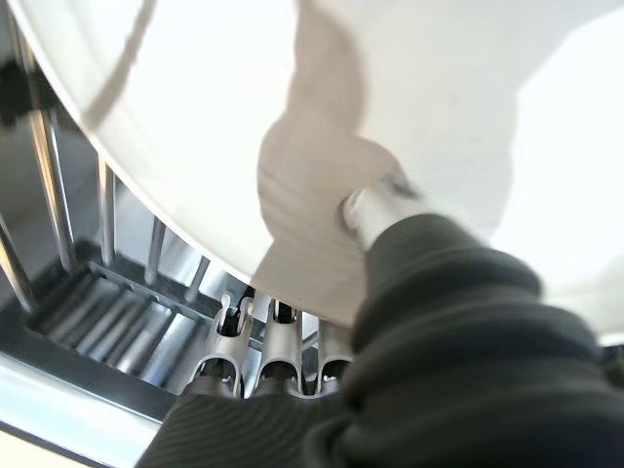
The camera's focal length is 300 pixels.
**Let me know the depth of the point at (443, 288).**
The point at (443, 288) sits about 0.053 meters away.

